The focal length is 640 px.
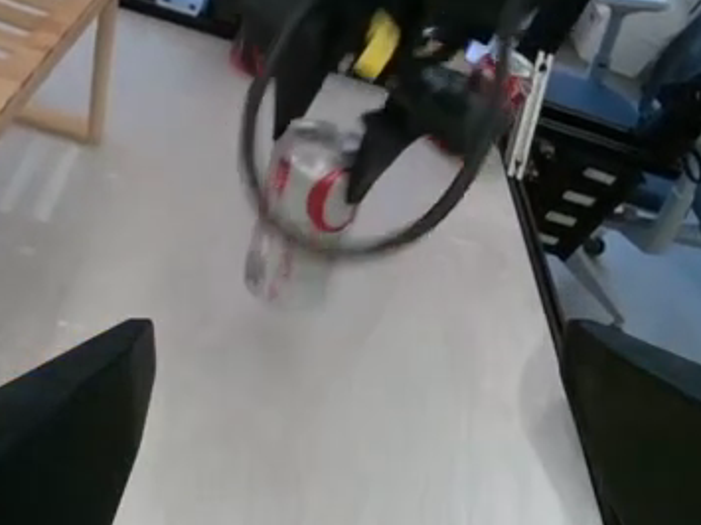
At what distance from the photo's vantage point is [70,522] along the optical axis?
7.5cm

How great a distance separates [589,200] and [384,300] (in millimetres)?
486

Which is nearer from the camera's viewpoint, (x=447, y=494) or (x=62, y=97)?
(x=447, y=494)

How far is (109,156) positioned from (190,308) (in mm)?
174

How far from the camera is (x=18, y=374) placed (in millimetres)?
396

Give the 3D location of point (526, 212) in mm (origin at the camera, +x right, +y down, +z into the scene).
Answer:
(193, -57, 727)

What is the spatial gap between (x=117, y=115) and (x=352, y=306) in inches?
11.35

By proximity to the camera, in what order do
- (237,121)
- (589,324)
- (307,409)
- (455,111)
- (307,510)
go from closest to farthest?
(589,324) → (455,111) → (307,510) → (307,409) → (237,121)

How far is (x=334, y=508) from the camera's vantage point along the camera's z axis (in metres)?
0.422

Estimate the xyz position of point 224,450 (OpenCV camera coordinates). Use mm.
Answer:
(-84, 123, 417)

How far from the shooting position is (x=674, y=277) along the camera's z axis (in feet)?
7.600

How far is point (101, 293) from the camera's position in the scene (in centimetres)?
45.7

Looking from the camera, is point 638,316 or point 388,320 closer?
point 388,320

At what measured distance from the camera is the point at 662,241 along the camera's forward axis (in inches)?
62.82

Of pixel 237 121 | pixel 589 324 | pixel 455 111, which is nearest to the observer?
pixel 589 324

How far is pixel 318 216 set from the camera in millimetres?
390

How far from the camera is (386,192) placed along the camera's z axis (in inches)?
25.90

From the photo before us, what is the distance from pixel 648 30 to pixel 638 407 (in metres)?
3.880

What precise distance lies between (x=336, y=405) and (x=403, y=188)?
0.914 ft

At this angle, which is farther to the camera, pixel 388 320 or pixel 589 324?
pixel 388 320

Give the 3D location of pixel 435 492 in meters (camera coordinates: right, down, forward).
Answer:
(0.057, 0.160, 0.458)

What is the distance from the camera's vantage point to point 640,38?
11.346 feet
